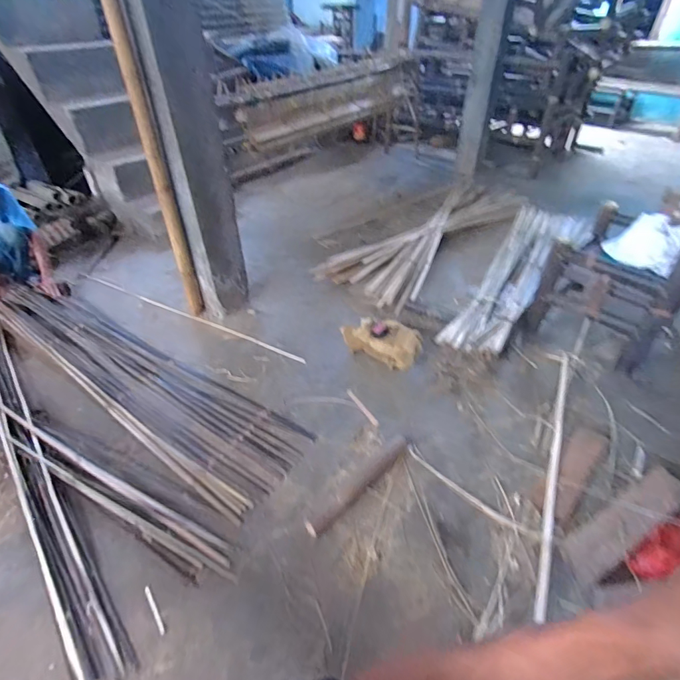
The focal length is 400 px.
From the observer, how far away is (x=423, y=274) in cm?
223.7

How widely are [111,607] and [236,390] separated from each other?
0.837 meters

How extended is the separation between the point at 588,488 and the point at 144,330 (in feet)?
6.614

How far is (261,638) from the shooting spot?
110.7cm

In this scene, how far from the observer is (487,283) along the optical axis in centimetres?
217.8

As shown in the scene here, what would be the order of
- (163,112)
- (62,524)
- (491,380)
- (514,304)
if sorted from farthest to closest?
1. (514,304)
2. (491,380)
3. (163,112)
4. (62,524)

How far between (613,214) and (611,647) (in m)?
2.165

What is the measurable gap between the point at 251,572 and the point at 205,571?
137 mm

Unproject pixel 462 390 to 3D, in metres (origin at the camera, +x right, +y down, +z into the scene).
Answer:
(0.516, 0.214, 1.704)

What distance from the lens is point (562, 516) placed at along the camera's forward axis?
126.8 centimetres

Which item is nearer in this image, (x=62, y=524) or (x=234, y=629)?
(x=234, y=629)

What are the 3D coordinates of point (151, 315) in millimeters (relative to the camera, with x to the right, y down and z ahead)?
(-991, -131, 2128)

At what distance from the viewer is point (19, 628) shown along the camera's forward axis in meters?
1.089

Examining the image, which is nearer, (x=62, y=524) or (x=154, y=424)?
(x=62, y=524)

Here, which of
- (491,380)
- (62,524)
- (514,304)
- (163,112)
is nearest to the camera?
(62,524)

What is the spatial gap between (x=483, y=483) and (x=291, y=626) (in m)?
0.743

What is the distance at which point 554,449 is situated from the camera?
1.457m

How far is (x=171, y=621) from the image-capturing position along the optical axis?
43.99 inches

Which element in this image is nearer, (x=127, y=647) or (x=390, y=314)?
(x=127, y=647)

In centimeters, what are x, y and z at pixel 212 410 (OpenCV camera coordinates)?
(-52.7, 29.0, 167.5)

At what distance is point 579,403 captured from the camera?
5.421 ft

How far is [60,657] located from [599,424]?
6.122ft

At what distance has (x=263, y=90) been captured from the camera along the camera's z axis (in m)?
2.343
